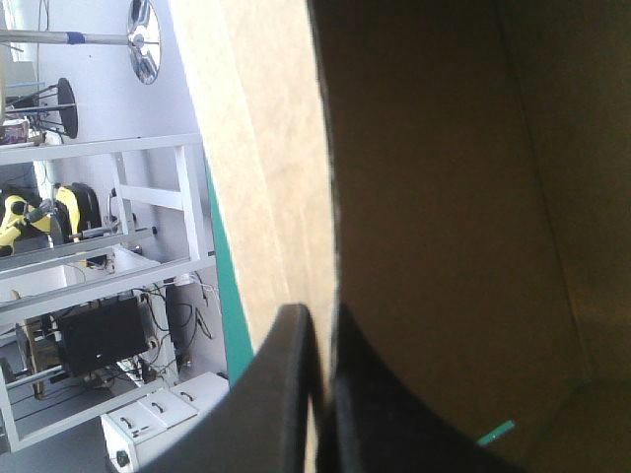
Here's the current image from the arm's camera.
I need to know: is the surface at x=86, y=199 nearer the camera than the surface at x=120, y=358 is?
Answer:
no
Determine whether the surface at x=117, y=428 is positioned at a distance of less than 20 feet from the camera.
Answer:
yes
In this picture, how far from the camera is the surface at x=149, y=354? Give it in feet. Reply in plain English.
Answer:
From where the picture was taken, the surface at x=149, y=354 is about 10.0 feet away.
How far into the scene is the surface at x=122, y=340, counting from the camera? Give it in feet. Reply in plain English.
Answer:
The surface at x=122, y=340 sits 9.3 feet from the camera.
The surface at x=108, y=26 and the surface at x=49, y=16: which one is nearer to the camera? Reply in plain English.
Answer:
Looking at the surface at x=108, y=26 and the surface at x=49, y=16, what sits nearer the lens is the surface at x=108, y=26.
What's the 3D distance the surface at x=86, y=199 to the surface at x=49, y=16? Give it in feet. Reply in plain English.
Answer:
Going straight from the surface at x=86, y=199 to the surface at x=49, y=16 covers 4.6 feet.
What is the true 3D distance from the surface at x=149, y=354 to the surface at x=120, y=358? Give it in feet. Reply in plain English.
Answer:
A straight line from the surface at x=149, y=354 to the surface at x=120, y=358 would be 0.7 feet long.
